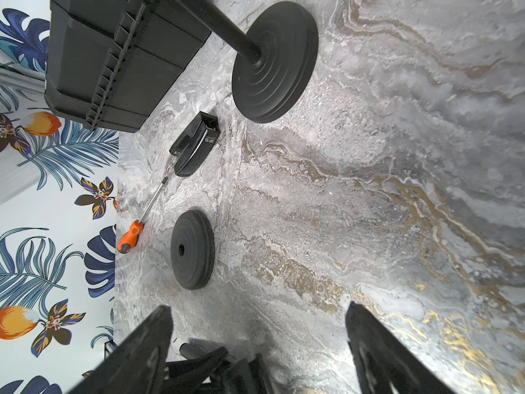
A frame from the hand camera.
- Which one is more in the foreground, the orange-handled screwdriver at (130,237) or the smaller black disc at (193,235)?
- The smaller black disc is nearer the lens.
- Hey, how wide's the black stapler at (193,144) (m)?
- My estimate is 0.052m.
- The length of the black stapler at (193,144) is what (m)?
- I'd say 0.101m.
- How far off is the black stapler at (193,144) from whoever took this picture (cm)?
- Its depth is about 31.7cm.
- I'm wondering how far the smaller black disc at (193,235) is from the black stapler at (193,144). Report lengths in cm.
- roughly 12.2cm
